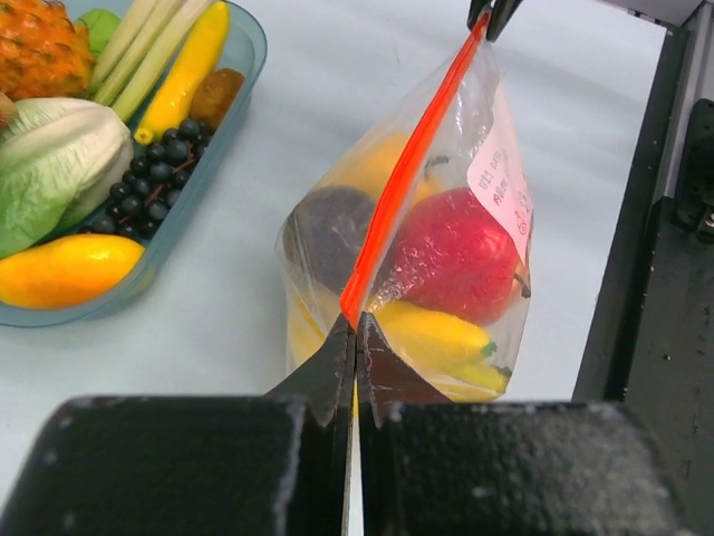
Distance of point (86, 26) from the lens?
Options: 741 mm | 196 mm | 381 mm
381 mm
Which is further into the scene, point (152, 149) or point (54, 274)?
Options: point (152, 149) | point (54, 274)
point (152, 149)
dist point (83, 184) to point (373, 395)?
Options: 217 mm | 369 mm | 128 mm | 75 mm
369 mm
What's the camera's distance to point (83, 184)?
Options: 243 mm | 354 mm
354 mm
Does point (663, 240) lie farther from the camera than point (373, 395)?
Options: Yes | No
Yes
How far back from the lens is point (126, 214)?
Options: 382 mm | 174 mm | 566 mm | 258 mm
382 mm
